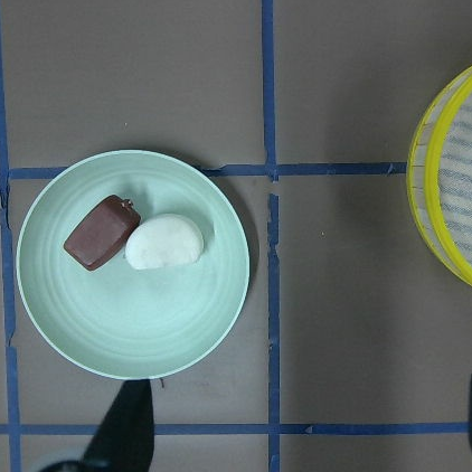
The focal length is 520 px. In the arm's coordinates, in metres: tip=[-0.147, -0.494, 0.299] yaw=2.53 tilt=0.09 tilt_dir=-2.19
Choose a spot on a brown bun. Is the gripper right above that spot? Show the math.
Brown bun: at (102, 234)
Where the gripper would land: (283, 258)
Error right in the picture: about -0.151 m
Error up in the picture: about 0.030 m
Picture right, in the arm's axes = (cos(yaw), sin(yaw)) = (cos(2.53), sin(2.53)) = (-0.819, 0.574)
Picture up, in the arm's axes = (-sin(yaw), cos(yaw)) = (-0.574, -0.819)
Move = error right * picture right + error up * picture up = -0.151 * (-0.819, 0.574) + 0.030 * (-0.574, -0.819) = (0.106, -0.111) m
Target = tip + move = (-0.147, -0.494) + (0.106, -0.111) = (-0.041, -0.605) m
Distance to move = sqrt(0.106^2 + (-0.111)^2) = 0.153 m
Lined up (within 0.02 m)? 0.153 >= 0.02, so no
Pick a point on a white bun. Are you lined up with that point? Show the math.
White bun: at (164, 242)
Where the gripper would land: (283, 258)
Error right in the picture: about -0.100 m
Error up in the picture: about 0.022 m
Picture right, in the arm's axes = (cos(yaw), sin(yaw)) = (cos(2.53), sin(2.53)) = (-0.819, 0.574)
Picture up, in the arm's axes = (-sin(yaw), cos(yaw)) = (-0.574, -0.819)
Move = error right * picture right + error up * picture up = -0.100 * (-0.819, 0.574) + 0.022 * (-0.574, -0.819) = (0.069, -0.075) m
Target = tip + move = (-0.147, -0.494) + (0.069, -0.075) = (-0.078, -0.569) m
Distance to move = sqrt(0.069^2 + (-0.075)^2) = 0.102 m
Lined up (within 0.02 m)? 0.102 >= 0.02, so no
